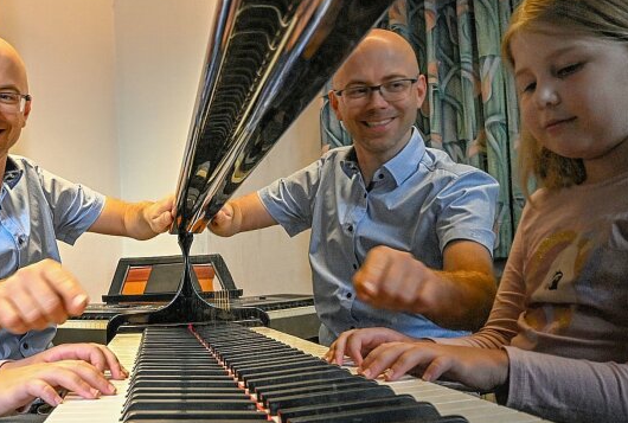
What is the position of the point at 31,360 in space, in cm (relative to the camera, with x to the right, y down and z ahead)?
(-27, 14, 63)

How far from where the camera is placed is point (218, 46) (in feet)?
1.02

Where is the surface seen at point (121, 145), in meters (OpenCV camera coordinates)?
(-0.68, -0.24, 2.39)

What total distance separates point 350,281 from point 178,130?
5.41 feet

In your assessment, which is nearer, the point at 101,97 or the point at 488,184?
the point at 488,184

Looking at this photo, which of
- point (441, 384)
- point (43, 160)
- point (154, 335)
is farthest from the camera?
point (43, 160)

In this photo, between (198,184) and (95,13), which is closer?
(198,184)

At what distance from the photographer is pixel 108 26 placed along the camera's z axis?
94.4 inches

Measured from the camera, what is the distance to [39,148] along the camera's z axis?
6.96 ft

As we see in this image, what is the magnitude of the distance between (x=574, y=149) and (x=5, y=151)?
112 cm

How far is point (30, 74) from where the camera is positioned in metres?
2.11

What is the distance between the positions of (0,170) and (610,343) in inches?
44.9

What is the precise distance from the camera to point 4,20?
2067 mm

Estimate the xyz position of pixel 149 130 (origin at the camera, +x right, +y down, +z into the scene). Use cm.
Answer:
(-57, -28, 234)

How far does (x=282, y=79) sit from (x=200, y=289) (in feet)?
3.28

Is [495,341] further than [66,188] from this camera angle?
No

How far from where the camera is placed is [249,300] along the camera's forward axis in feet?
4.46

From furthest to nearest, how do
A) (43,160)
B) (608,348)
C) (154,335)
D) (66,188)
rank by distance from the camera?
(43,160) > (66,188) > (154,335) > (608,348)

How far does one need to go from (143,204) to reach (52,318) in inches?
31.7

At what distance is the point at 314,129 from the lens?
0.87 metres

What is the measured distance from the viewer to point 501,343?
343 millimetres

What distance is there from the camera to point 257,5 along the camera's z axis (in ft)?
0.82

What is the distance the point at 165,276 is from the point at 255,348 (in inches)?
33.1
